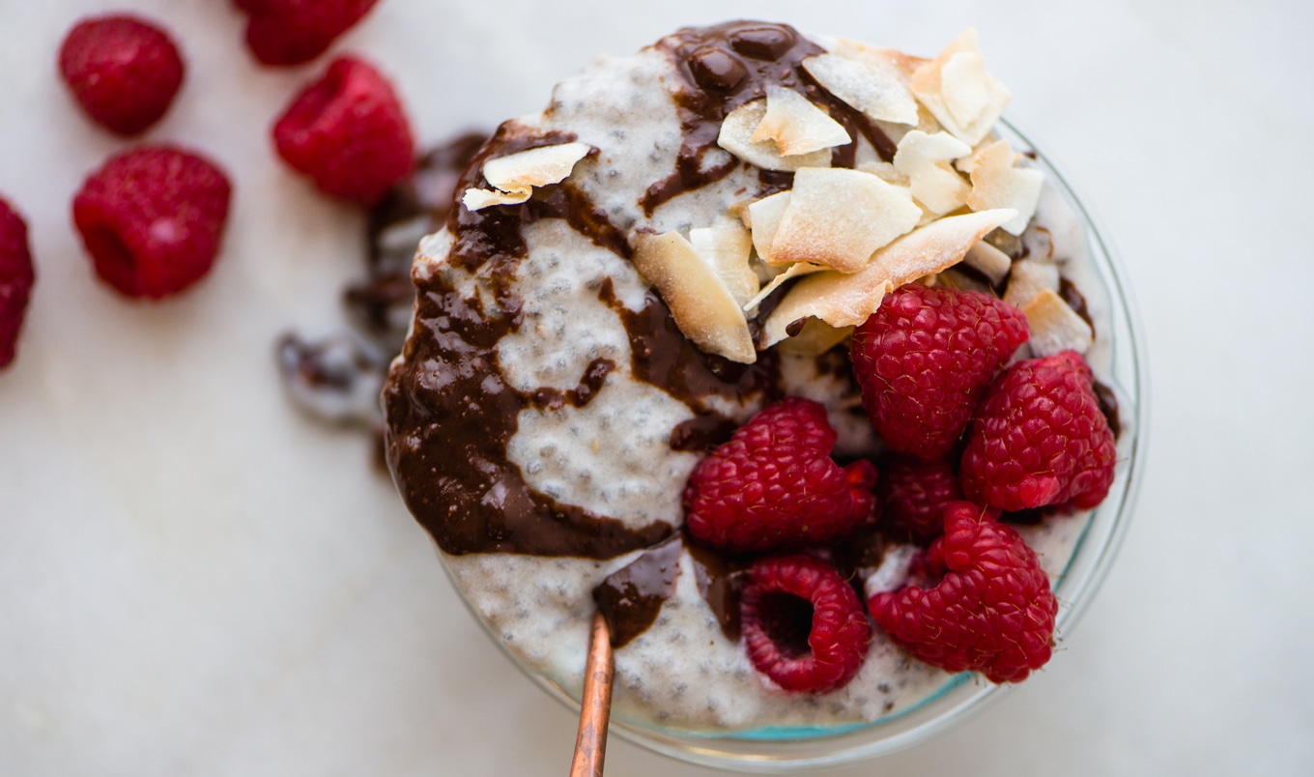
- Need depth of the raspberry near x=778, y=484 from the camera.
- approximately 161 millimetres
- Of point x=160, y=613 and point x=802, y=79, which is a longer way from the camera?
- point x=160, y=613
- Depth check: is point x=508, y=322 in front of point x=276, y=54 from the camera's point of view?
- yes
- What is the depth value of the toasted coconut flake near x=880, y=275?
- approximately 166 millimetres
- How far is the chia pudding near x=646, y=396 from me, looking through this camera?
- approximately 170 millimetres
